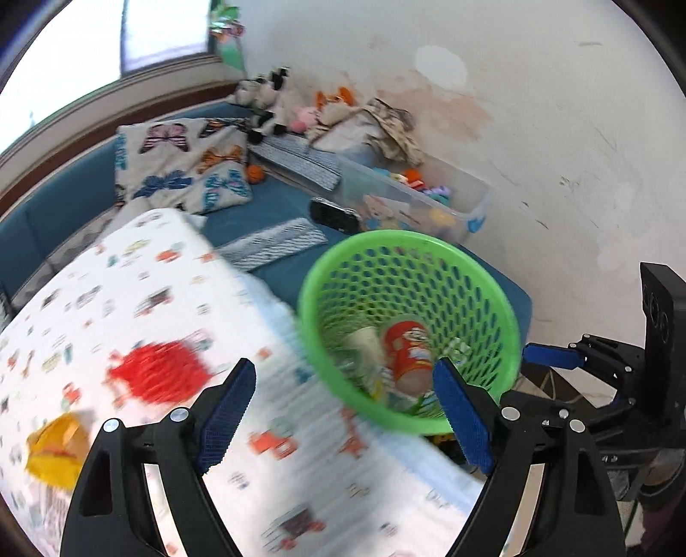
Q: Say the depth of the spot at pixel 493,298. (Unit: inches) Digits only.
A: 12.5
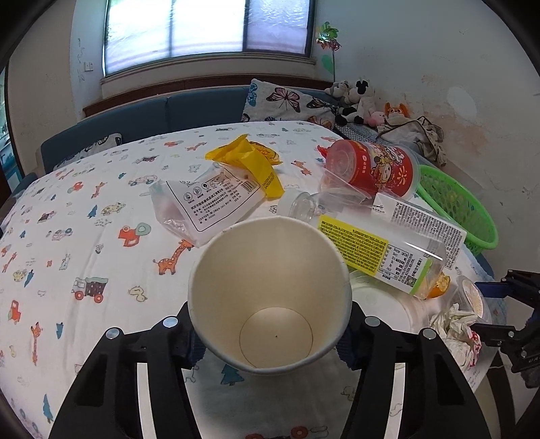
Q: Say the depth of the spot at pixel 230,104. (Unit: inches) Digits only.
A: 41.4
